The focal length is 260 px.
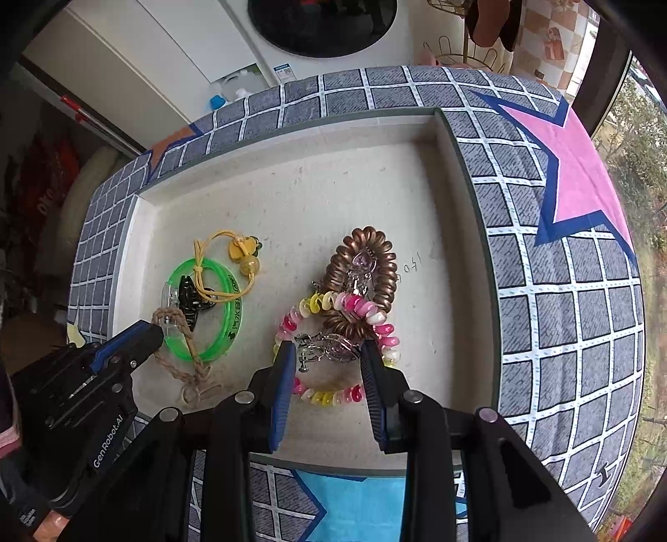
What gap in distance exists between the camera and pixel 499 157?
0.146m

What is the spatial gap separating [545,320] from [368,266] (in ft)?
0.394

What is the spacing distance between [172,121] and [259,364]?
97.5 cm

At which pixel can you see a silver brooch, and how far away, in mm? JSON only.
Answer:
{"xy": [330, 347], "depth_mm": 138}

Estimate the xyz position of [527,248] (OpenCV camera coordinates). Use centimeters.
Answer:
(13.1, -2.4, 12.8)

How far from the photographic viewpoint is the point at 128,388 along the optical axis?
99 mm

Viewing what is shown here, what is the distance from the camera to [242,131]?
8.68 inches

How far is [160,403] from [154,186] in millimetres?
209

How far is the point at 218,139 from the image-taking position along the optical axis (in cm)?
22.9

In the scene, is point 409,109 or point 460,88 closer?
point 409,109

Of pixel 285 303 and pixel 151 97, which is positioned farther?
pixel 151 97

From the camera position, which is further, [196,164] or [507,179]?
[196,164]

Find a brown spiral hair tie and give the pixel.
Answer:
(367, 258)

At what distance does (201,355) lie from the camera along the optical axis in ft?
0.519

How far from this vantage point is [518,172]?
0.139 meters

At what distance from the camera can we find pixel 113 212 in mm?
280

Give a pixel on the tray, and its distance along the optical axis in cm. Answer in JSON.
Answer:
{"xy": [291, 200], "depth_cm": 18.0}

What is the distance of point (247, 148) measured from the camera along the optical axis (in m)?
0.174

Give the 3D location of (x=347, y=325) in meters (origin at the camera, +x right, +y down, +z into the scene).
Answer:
(0.011, 0.021, 0.133)

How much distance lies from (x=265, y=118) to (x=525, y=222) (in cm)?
24.8
